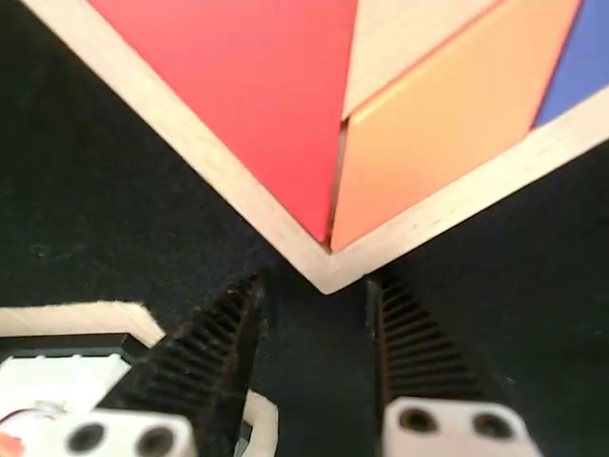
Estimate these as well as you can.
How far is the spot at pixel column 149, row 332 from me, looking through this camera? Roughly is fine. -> 153mm
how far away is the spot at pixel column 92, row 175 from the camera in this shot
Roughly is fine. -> 117mm
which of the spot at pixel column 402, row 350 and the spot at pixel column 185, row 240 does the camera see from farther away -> the spot at pixel column 185, row 240
